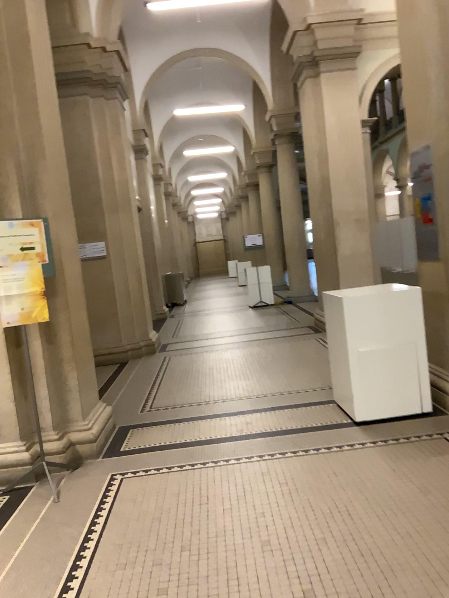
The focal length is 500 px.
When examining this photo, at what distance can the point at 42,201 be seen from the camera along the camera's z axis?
12.2ft

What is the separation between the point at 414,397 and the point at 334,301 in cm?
96

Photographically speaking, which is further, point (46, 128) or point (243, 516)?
point (46, 128)

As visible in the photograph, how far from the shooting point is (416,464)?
3072 mm

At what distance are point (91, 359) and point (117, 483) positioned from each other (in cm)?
121

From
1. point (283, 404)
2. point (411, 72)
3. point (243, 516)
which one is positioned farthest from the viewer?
point (283, 404)

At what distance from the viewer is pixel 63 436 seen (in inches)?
145

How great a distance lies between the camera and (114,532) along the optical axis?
8.79 ft

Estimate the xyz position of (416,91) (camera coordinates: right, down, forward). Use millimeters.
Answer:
(1491, -1612, 3916)

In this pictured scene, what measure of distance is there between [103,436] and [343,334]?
2036 millimetres

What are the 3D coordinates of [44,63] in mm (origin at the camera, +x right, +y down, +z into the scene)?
(-1340, -1736, 3713)

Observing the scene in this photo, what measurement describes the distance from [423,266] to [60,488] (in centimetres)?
331

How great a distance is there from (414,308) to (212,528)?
222 cm

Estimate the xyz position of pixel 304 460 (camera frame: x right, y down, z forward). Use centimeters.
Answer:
(52, 108, 332)

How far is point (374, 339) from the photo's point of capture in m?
3.81

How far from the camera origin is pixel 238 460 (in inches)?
135

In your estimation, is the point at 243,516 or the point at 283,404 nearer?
the point at 243,516

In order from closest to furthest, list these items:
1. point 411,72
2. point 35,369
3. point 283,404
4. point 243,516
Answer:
1. point 243,516
2. point 35,369
3. point 411,72
4. point 283,404

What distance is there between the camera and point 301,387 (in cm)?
489

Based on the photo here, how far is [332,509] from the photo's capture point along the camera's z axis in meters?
2.67

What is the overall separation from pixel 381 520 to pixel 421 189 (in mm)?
2608

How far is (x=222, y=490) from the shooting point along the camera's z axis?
9.89ft
